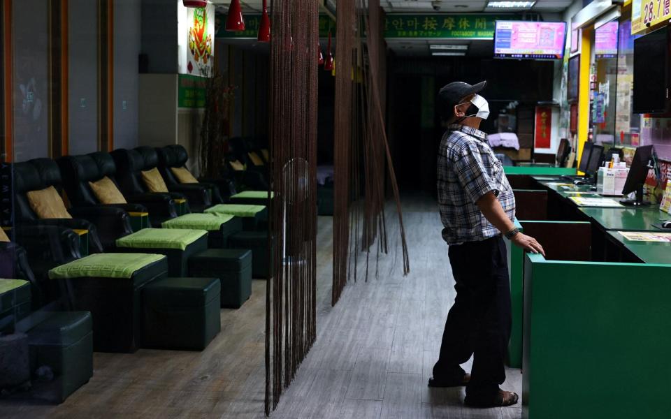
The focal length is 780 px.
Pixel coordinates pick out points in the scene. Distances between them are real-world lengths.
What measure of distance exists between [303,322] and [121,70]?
450cm

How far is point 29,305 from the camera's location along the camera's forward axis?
3.04 meters

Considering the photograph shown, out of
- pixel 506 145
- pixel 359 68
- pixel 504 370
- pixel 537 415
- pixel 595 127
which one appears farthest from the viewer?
pixel 506 145

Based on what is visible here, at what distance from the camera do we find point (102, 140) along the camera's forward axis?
702 cm

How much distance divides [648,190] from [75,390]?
4066 millimetres

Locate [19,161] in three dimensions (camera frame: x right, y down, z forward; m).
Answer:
(-1.53, -0.23, 3.76)

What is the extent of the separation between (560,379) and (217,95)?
7179 mm

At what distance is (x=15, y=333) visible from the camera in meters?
2.83

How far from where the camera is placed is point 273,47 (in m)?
3.07

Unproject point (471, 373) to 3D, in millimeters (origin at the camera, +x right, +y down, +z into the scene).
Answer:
(589, 714, 3377)

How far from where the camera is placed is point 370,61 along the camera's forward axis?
6.16 metres

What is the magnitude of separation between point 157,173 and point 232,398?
439 centimetres

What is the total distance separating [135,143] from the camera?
7996mm

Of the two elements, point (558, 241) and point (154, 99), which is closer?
point (558, 241)

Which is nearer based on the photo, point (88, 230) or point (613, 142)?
point (88, 230)

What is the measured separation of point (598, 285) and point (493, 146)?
850 centimetres

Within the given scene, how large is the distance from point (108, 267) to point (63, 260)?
261mm

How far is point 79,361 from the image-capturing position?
346 centimetres

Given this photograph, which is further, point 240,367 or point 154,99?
point 154,99

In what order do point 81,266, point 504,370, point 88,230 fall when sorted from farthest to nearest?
point 88,230 → point 81,266 → point 504,370

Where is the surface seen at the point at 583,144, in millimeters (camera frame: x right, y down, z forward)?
(2551, -664, 7996)

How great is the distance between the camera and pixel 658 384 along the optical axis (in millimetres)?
2635

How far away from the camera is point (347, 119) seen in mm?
5555
